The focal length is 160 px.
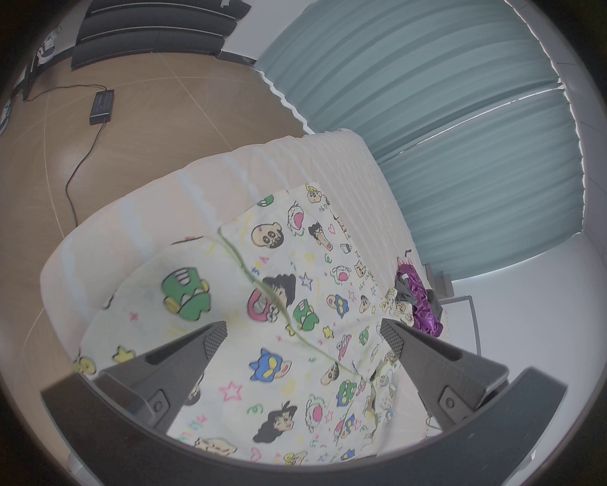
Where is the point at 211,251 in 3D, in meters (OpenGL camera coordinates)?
(-0.091, -0.008, -0.149)

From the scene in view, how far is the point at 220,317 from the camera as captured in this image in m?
0.139

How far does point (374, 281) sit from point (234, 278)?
1.181ft

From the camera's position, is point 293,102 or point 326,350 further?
point 293,102

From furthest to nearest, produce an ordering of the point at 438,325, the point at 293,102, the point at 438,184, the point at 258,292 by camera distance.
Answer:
1. the point at 293,102
2. the point at 438,184
3. the point at 438,325
4. the point at 258,292

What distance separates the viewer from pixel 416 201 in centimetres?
137.0

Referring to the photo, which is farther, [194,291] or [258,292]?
[258,292]

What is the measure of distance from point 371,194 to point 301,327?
64.1 centimetres

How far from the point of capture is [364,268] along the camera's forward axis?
0.382m

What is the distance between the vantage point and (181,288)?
0.122 meters

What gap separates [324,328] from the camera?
23.1 centimetres

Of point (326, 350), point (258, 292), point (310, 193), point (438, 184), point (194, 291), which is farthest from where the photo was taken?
point (438, 184)

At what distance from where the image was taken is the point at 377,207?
0.667 m

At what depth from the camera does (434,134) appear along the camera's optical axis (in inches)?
37.57

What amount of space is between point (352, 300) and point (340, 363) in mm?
125

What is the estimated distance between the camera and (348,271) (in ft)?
1.093

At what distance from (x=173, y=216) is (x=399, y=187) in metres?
1.690

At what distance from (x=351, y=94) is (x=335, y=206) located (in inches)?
56.51

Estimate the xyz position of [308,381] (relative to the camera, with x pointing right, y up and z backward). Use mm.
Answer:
(7, -187, -181)

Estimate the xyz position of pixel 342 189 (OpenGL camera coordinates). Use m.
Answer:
(0.113, 0.153, -0.452)

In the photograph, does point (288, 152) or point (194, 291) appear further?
point (288, 152)

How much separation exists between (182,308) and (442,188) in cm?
183.1

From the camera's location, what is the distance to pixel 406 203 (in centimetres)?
143.5
